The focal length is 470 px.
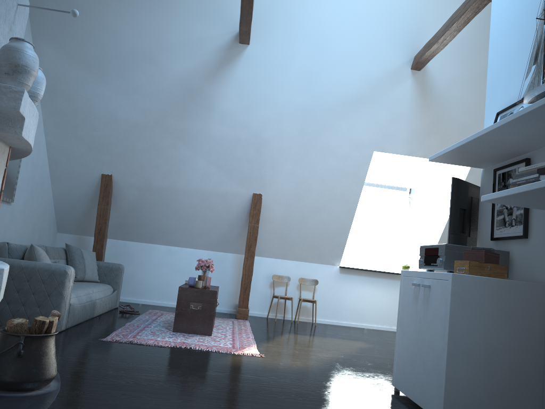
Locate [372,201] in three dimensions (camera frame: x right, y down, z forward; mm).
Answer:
(2982, -103, 14030)

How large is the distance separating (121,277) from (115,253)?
107cm

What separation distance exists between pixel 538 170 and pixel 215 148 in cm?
467

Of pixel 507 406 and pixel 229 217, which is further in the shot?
pixel 229 217

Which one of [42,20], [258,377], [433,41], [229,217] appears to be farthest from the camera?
[229,217]

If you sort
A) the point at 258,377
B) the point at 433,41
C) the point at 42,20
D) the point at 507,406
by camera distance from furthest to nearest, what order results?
the point at 42,20, the point at 433,41, the point at 258,377, the point at 507,406

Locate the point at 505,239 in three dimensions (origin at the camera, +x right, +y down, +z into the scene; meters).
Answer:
(1.69, 0.26, 3.43)

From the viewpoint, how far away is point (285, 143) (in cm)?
659

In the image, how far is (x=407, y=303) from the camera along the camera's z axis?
3.53 metres

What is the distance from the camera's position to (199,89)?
616 centimetres

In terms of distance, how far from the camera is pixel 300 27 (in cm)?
573

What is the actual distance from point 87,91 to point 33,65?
12.8 feet

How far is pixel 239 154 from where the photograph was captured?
6684mm

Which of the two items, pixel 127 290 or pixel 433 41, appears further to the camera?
pixel 127 290

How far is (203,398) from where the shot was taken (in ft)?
9.34

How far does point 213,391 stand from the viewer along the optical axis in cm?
302

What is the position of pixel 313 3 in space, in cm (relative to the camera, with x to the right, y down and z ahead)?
(48, -237, 557)

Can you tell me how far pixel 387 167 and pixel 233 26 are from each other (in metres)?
3.31

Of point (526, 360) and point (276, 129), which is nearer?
point (526, 360)

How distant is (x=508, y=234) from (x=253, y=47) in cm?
381

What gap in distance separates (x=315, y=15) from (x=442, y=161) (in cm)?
279

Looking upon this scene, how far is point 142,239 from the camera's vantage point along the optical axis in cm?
755

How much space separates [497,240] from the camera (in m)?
3.53
